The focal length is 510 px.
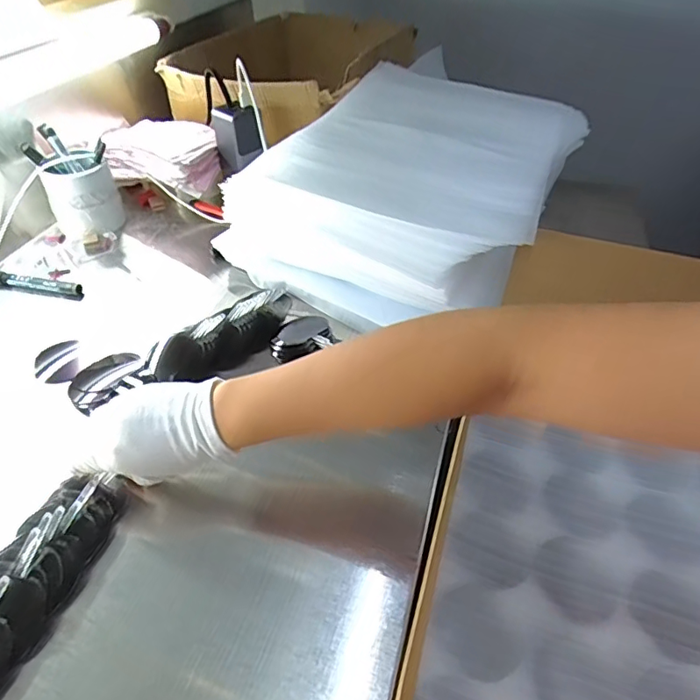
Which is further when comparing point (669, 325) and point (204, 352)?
point (204, 352)

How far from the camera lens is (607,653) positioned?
0.368 m

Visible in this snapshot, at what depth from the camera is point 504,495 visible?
0.447 meters

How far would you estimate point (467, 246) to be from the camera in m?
0.501

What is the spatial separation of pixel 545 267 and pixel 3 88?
844 millimetres

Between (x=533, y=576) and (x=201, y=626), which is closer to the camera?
(x=201, y=626)

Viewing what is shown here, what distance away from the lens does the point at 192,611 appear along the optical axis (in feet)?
1.167

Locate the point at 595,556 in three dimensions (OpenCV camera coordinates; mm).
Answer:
(202, 170, 418)

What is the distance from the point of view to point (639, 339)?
0.885 feet

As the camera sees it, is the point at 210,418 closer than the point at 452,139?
Yes

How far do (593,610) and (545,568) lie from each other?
4.2cm

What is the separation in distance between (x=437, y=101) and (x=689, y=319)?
2.120 ft

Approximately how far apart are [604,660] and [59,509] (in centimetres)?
41.8

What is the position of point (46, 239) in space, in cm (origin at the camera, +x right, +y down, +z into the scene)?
(-42.4, -15.5, 70.9)

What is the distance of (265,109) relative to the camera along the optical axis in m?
0.785

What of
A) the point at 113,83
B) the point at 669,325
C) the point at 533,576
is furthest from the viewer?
the point at 113,83

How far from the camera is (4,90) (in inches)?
30.92

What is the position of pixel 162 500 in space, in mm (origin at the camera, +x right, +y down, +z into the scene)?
(-160, 128, 433)

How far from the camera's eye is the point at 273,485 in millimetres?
489

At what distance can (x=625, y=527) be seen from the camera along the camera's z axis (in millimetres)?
437

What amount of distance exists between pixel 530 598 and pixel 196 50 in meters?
1.006

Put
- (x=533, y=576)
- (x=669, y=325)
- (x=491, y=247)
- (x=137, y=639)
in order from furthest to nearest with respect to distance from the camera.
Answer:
1. (x=491, y=247)
2. (x=533, y=576)
3. (x=137, y=639)
4. (x=669, y=325)

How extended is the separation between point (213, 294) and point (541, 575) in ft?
1.994
